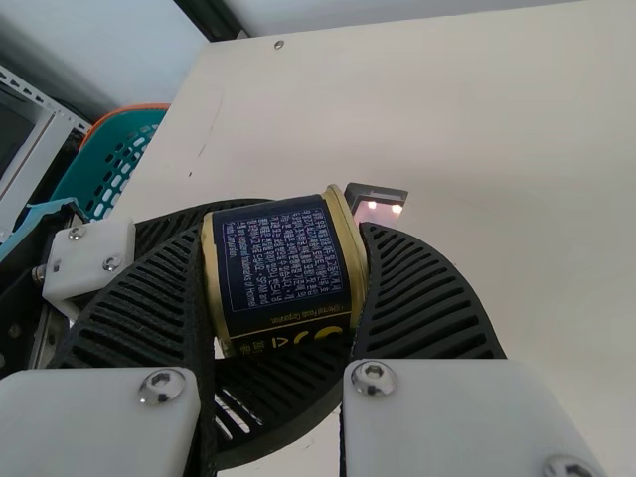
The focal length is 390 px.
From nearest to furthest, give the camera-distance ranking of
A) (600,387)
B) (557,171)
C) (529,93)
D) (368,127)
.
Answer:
(600,387) < (557,171) < (529,93) < (368,127)

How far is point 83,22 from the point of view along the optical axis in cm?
79.8

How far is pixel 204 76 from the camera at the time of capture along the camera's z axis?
56.8 centimetres

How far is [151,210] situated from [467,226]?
1.277 ft

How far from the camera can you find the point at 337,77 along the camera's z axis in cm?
43.4

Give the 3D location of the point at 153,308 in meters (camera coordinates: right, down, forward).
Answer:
(-0.037, 0.016, 0.087)

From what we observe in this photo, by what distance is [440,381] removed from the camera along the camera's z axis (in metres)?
0.063

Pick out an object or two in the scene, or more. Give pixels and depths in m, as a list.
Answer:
- scanner [378, 206]: 0.346 m

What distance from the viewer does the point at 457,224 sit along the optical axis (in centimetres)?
30.5

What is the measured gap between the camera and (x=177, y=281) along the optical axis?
9.7cm

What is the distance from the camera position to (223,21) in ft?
1.863

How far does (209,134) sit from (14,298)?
15.51 inches

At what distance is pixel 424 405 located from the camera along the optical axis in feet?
0.194

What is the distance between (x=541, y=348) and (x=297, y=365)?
0.201m

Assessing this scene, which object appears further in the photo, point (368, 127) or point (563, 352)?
point (368, 127)

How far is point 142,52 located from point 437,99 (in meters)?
0.705

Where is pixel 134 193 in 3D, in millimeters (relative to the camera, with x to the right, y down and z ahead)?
(-254, -62, 536)

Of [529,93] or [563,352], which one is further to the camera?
[529,93]
